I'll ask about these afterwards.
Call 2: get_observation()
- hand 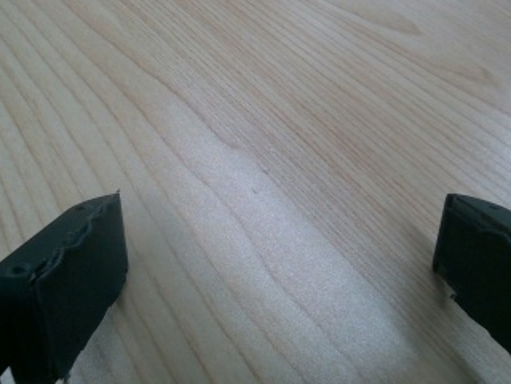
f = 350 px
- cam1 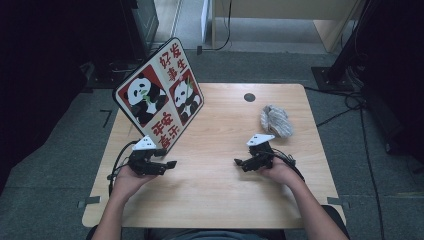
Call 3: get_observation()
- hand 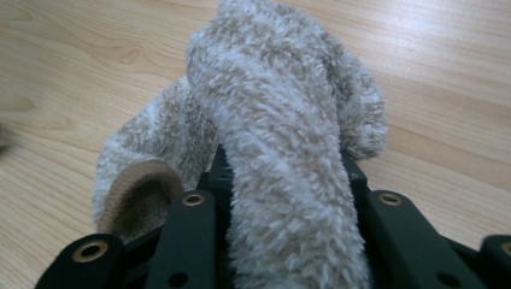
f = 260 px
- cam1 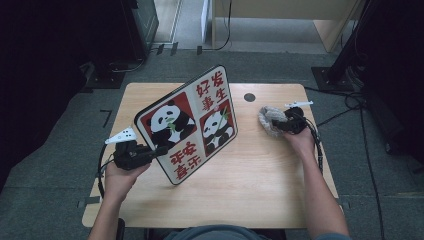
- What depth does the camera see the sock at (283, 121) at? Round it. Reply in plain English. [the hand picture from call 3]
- The z-distance from the camera to the sock at (283, 121) is 0.07 metres.
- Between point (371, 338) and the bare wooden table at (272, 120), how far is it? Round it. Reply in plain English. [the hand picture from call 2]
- Straight-line distance, the bare wooden table at (272, 120) to point (371, 338): 0.07 metres.
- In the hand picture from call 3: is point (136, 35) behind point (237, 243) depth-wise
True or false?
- true
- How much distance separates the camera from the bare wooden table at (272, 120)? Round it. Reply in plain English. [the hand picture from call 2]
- The bare wooden table at (272, 120) lies at roughly 0.12 metres from the camera.
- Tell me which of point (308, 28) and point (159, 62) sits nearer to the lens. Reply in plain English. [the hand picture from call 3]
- From the camera's viewpoint, the closer of point (308, 28) and point (159, 62) is point (308, 28).
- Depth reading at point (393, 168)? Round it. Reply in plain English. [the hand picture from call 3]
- The distance from the camera to point (393, 168) comes out to 0.13 metres.
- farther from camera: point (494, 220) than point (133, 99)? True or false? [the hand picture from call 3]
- false
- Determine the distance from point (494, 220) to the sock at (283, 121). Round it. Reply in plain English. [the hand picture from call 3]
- Measured point to point, point (494, 220) and the sock at (283, 121) are 0.11 metres apart.
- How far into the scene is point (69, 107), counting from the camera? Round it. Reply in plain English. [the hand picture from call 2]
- The depth of point (69, 107) is 0.12 metres.
